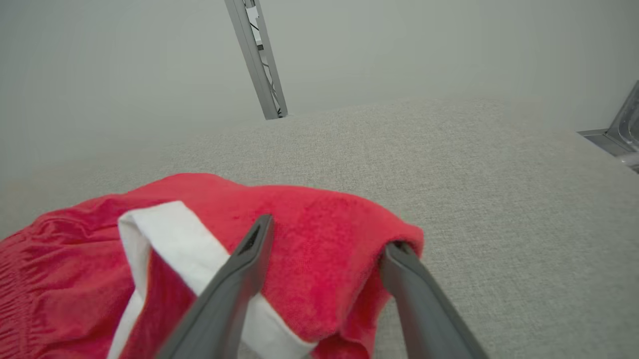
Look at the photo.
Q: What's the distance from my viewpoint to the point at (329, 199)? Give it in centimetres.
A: ~11.7 centimetres
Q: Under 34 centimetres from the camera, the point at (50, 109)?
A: No
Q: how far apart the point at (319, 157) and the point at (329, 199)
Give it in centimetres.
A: ~16.0 centimetres
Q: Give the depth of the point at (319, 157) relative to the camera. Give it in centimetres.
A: ~26.9 centimetres
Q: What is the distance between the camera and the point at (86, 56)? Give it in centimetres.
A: ~55.3 centimetres
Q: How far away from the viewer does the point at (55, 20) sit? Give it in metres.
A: ~0.500 metres
